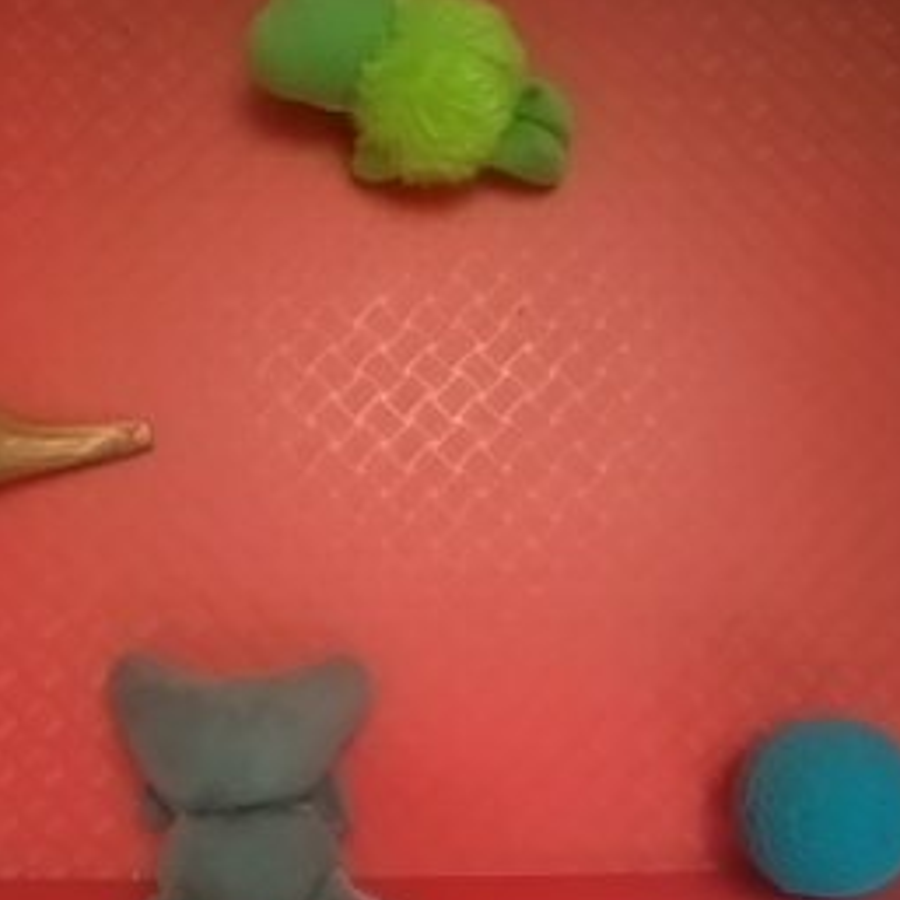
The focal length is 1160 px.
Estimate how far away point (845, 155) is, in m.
0.265
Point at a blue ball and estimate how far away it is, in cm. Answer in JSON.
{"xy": [835, 807], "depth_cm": 23.7}
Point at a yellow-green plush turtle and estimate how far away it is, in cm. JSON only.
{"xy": [421, 78], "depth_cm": 24.3}
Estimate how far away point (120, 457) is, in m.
0.265
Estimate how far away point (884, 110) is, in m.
0.265
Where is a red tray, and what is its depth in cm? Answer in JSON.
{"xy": [859, 190], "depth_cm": 26.5}
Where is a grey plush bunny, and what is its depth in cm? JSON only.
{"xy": [246, 807], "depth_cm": 24.4}
